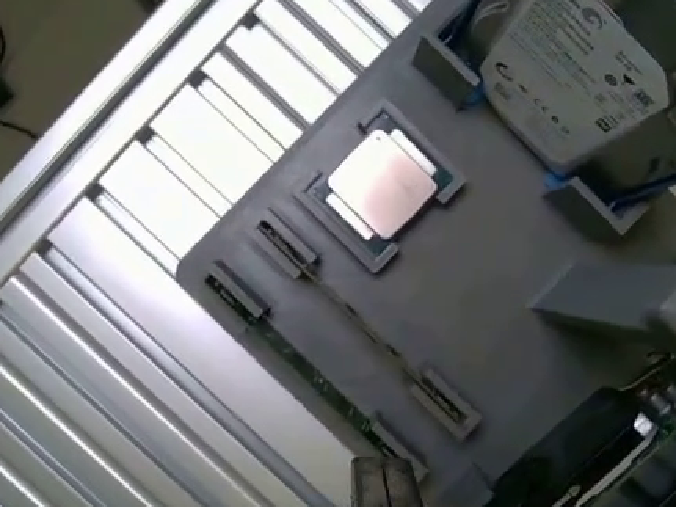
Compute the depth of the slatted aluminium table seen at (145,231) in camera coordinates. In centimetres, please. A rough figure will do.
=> 32
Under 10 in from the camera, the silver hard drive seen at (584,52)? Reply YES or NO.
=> YES
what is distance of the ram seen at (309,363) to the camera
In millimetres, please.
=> 311
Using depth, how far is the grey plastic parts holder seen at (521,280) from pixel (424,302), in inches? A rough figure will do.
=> 2
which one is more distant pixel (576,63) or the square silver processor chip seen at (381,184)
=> square silver processor chip seen at (381,184)
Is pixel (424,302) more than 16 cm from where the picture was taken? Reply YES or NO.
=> YES
